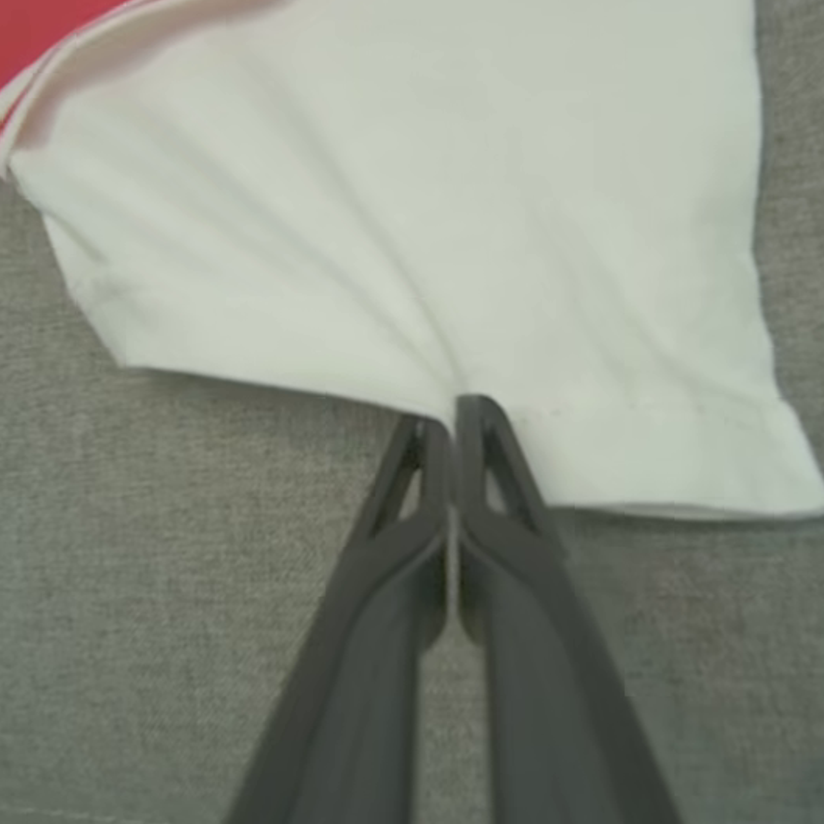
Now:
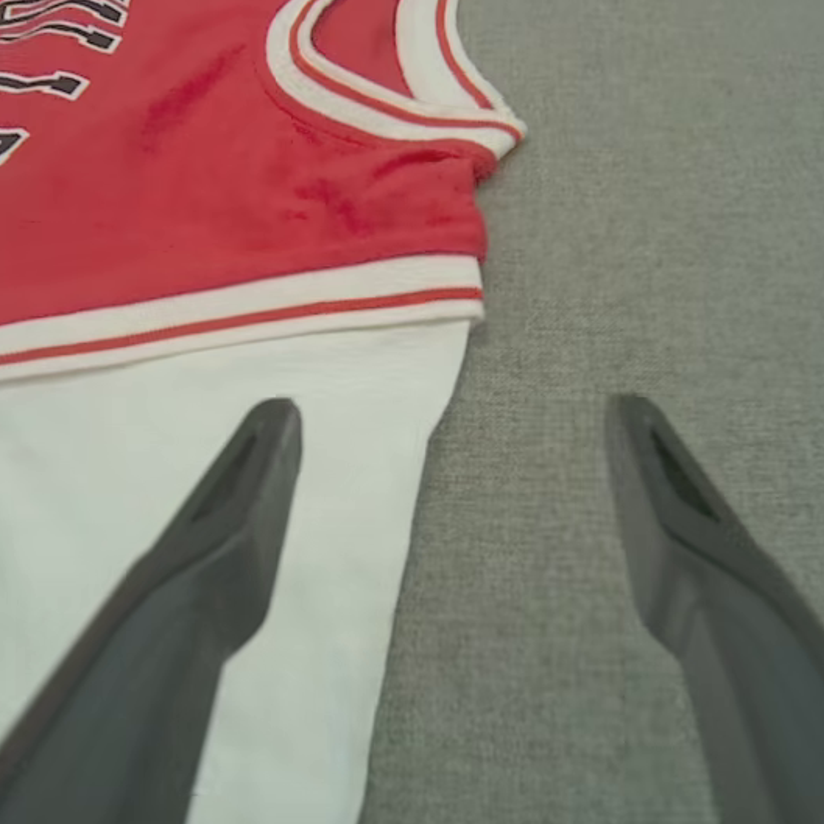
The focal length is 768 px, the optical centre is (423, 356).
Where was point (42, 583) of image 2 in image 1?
[295, 241]
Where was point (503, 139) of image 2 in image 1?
out of view
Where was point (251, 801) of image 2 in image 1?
[598, 430]
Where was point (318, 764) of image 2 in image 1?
[676, 377]
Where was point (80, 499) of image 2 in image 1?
[311, 146]
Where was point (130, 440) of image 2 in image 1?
[350, 70]
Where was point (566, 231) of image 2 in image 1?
out of view
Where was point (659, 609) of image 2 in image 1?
on the gripper
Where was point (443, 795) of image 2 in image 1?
out of view
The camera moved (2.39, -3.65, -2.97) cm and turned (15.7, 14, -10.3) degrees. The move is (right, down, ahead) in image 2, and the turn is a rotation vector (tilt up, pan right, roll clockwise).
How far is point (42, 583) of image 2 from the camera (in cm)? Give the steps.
In image 1: (295, 241)
Lens distortion: small
Without the rotation = (295, 241) rotated by (-15.7, -14, 10.3) degrees = (97, 412)
Shift in y = 412 - 583 = -171 px
Pixels from centre = 412 - 356 = 56 px
Depth = (focal length × move down - pixels from centre × move ahead) / shift = (768 × (-3.65) - 56 × (-2.97)) / (-171) = (-2803.2 - (-166.32)) / (-171) = -2636.88 / (-171) = 15.4 cm
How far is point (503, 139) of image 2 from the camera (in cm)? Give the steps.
In image 1: out of view, so can't triangulate
Estimated depth ≈ 22.3 cm
